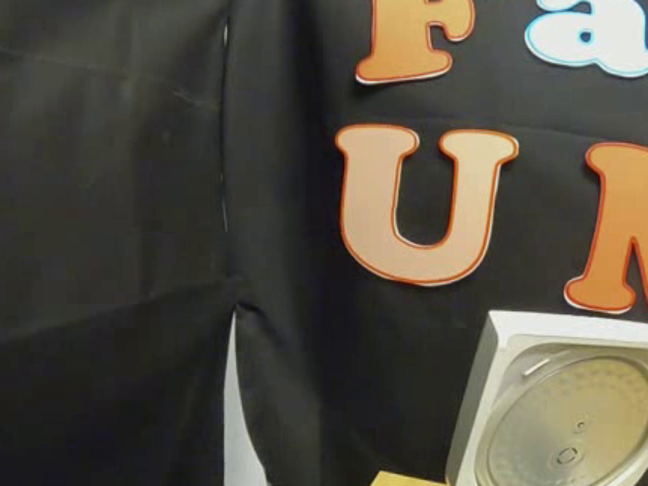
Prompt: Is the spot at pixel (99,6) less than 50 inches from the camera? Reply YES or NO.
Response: YES

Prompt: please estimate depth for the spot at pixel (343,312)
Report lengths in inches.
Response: 37.3 inches

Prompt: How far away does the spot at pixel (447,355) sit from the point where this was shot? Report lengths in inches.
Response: 32.3 inches

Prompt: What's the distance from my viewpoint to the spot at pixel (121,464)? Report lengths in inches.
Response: 26.2 inches

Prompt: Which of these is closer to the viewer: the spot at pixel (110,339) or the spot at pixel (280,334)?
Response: The spot at pixel (110,339)

